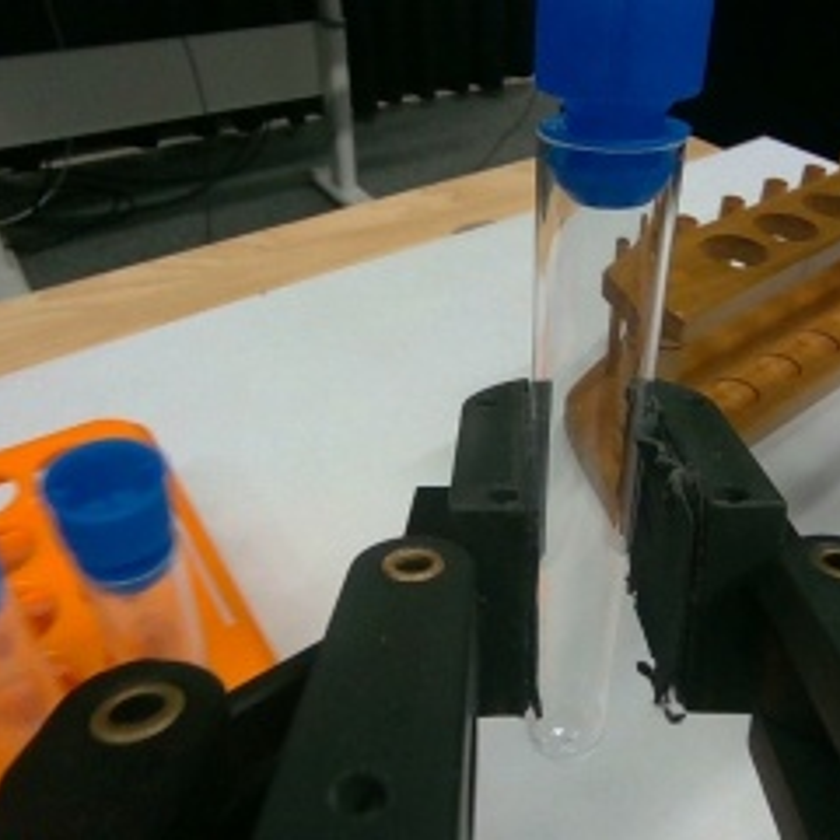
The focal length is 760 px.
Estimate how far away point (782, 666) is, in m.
0.074
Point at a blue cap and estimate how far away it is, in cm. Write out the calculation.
Location: (106, 477)
Edges: (90, 446), (151, 584)
Size in the image = √((151 - 90)² + (584 - 446)²) = 151 px
Actual size ≈ 2.2 cm
Depth = focal length · actual size / size in the image = 760 · 2.2 / 151 = 11.1 cm
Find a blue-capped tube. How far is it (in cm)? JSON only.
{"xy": [621, 47], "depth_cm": 5.8}
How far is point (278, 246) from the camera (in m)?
0.441
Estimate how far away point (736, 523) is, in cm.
7.4
